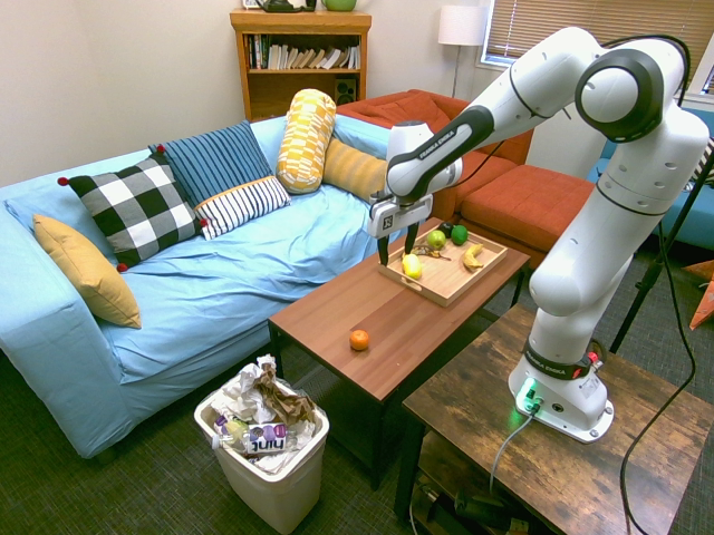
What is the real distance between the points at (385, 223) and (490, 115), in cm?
36.3
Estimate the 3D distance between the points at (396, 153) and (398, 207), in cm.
13.4
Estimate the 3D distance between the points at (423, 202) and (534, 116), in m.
0.40
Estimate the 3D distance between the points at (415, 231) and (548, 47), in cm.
54.9
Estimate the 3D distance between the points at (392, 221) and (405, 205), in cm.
4.8
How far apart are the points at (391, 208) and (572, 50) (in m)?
0.48
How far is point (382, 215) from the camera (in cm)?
102.0
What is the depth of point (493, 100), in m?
0.75
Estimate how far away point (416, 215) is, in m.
1.11
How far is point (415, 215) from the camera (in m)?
1.11
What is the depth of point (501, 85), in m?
0.74
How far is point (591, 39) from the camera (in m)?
0.67
